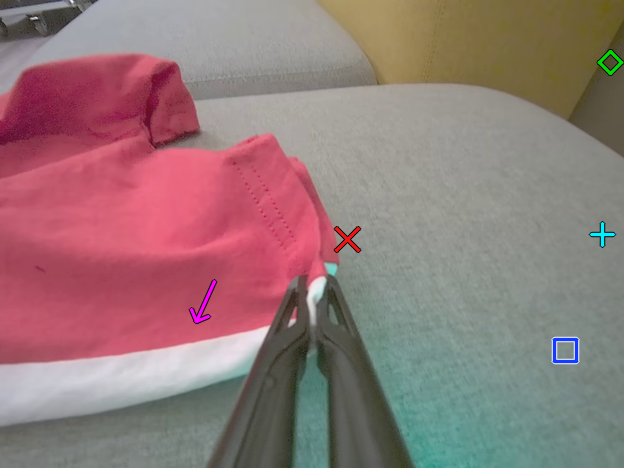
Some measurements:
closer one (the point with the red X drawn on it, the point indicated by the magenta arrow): the point indicated by the magenta arrow
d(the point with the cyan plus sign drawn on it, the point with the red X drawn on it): 0.141 m
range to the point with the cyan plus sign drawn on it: 0.170 m
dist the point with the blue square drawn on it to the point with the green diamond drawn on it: 0.567 m
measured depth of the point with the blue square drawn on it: 0.120 m
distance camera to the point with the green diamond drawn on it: 0.468 m
